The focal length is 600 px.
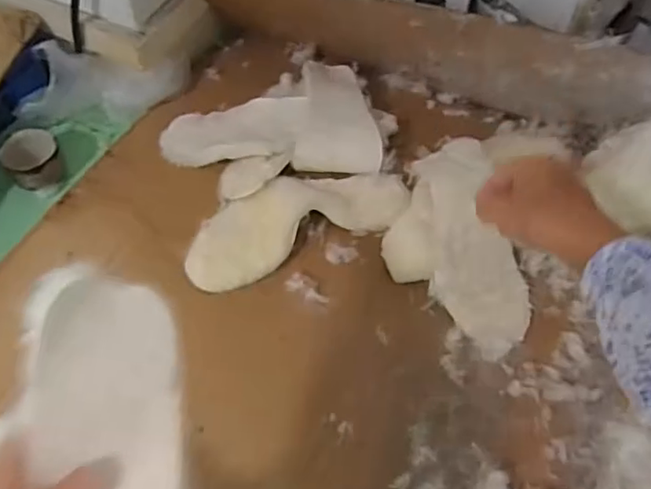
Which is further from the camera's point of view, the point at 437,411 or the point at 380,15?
the point at 380,15

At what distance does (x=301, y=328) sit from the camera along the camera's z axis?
1.902 feet

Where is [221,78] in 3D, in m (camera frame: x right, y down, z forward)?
(-0.140, -0.223, 0.799)

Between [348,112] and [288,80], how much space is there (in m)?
0.109

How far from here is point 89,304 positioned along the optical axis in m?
0.293

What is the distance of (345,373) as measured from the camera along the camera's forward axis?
55.7cm

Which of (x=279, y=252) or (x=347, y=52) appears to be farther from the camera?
(x=347, y=52)

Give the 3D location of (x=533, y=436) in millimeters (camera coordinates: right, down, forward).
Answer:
(180, 166, 528)

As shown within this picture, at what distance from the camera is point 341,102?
67.5 cm

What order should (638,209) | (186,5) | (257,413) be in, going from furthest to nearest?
(186,5) → (638,209) → (257,413)

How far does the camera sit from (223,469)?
499 millimetres

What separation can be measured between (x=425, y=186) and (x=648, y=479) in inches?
12.38

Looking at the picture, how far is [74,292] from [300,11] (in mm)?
531

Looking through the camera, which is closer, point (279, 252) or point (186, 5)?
point (279, 252)

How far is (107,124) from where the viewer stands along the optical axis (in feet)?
2.421

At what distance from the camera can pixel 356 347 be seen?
0.572 m

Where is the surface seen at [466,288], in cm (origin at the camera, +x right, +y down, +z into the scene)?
(13.6, 4.3, 58.5)

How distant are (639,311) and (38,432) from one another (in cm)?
30.2

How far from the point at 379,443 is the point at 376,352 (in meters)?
0.083

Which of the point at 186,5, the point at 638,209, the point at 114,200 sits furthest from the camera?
the point at 186,5

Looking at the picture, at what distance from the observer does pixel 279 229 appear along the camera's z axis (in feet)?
1.991

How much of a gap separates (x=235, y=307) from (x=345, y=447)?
0.167 meters

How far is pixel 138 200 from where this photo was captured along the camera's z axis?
0.669 meters
